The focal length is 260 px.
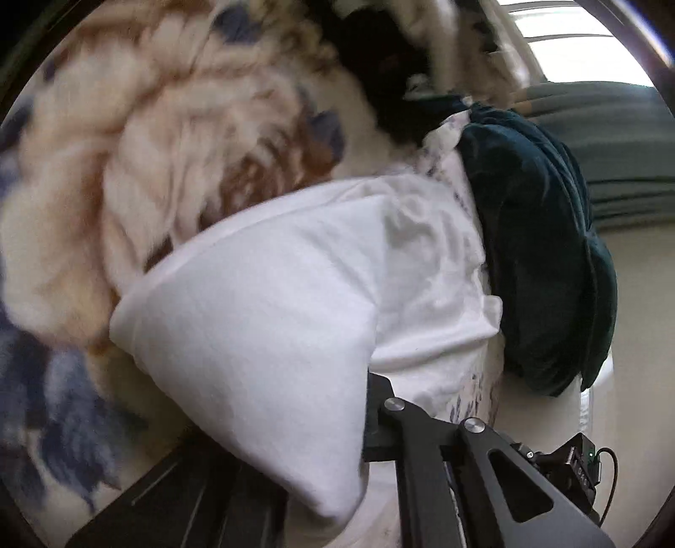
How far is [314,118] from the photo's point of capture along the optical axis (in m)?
0.169

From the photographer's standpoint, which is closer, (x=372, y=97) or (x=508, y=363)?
(x=372, y=97)

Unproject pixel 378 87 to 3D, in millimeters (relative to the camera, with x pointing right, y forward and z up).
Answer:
(38, 199, 198)

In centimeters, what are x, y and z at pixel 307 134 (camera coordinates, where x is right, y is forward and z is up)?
(-2.4, 16.5, 11.0)

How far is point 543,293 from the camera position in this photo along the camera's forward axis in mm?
461

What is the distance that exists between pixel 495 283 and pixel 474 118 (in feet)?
1.711

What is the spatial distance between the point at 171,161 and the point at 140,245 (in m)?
0.046

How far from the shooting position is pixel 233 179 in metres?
0.128

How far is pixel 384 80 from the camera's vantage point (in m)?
0.192

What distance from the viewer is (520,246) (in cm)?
44.4

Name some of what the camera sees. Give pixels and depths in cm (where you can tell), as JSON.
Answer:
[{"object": "dark green cushion", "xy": [544, 261], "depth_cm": 43.6}, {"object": "white garment", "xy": [262, 337]}]

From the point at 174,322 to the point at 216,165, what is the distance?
0.095m

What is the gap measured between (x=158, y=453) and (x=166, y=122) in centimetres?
16.8

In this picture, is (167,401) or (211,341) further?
(167,401)

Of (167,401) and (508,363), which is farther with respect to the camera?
(508,363)

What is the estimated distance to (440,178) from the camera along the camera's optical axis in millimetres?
309

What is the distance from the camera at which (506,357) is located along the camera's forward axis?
2.078ft

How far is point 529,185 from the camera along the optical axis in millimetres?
390
